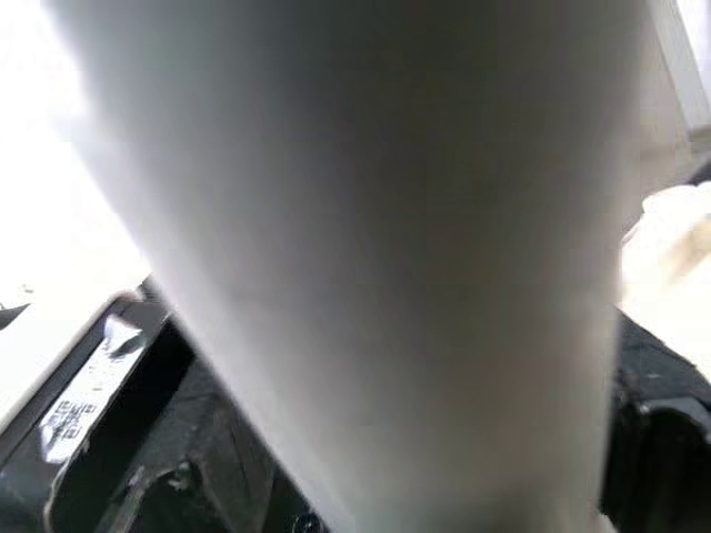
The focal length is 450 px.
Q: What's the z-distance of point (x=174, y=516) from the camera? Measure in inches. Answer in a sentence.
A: Measured from the camera, point (x=174, y=516) is 2.1 in away.
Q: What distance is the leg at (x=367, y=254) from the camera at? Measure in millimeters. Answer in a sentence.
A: The leg at (x=367, y=254) is at a depth of 39 mm.
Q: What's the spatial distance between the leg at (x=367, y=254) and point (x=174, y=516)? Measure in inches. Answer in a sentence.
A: Going straight from the leg at (x=367, y=254) to point (x=174, y=516) covers 1.6 in.
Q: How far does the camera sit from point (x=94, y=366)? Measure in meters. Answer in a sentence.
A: In camera coordinates, point (x=94, y=366) has a depth of 0.065 m.
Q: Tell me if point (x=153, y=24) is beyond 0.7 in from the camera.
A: Yes.
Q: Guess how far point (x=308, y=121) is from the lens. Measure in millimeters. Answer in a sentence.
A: The camera sees point (x=308, y=121) at a depth of 36 mm.
